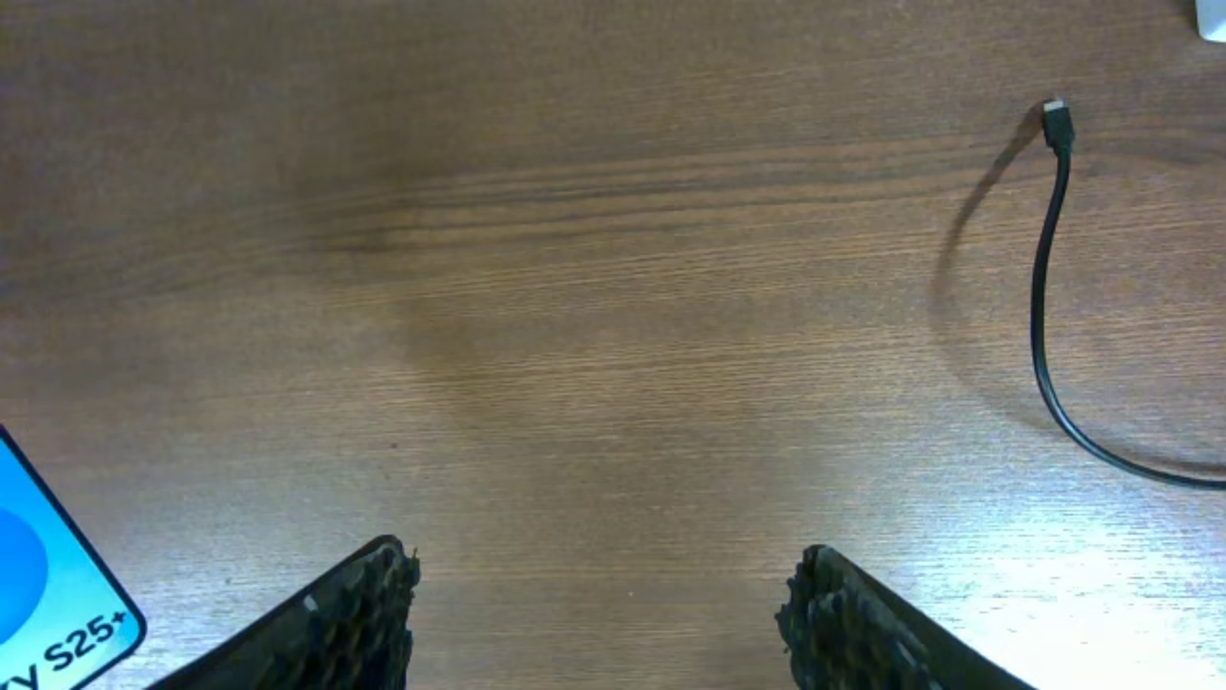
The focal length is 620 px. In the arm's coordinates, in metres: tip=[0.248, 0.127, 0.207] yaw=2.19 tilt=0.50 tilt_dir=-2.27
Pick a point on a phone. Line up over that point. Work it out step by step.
Phone: at (69, 616)
Spot straight below the gripper: (666, 436)
Gap right in the image ≈ -0.205 m
Gap up in the image ≈ -0.057 m
Image right, in the arm's axes = (cos(yaw), sin(yaw)) = (cos(2.19), sin(2.19)) = (-0.580, 0.814)
Image up, in the arm's axes = (-sin(yaw), cos(yaw)) = (-0.814, -0.580)
Move = gap right × image right + gap up × image up = -0.205 × (-0.580, 0.814) + (-0.057) × (-0.814, -0.580) = (0.165, -0.134) m
New position = tip + move = (0.248, 0.127) + (0.165, -0.134) = (0.413, -0.007) m
Distance to move = √(0.165² + (-0.134)²) = 0.213 m
Lined up before the move (within 0.02 m)? 0.213 ≥ 0.02, so no
